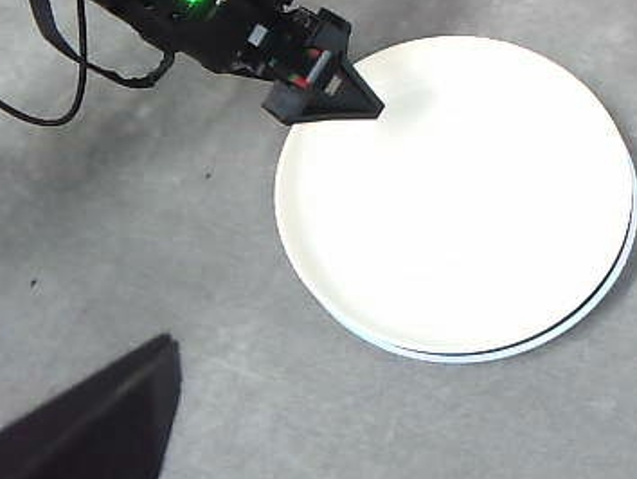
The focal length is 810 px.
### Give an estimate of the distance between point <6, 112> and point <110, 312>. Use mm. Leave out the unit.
190

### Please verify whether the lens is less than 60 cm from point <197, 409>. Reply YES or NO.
YES

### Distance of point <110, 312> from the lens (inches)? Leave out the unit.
19.9

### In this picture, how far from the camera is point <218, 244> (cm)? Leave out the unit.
50.9

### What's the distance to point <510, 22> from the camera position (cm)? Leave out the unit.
54.0

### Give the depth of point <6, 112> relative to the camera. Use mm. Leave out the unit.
600

